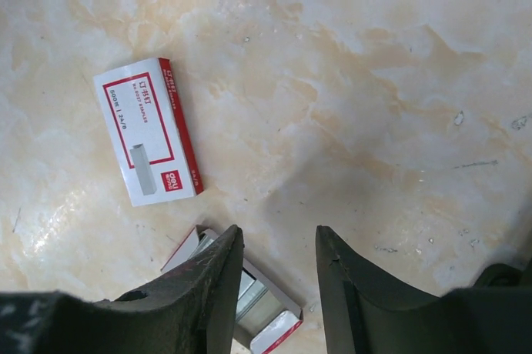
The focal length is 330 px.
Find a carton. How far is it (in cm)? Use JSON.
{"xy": [148, 131], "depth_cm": 16.3}
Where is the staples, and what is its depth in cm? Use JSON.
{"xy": [247, 286], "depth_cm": 17.5}
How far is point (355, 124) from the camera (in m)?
0.154
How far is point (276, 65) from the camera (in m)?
0.155
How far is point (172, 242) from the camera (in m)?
0.189
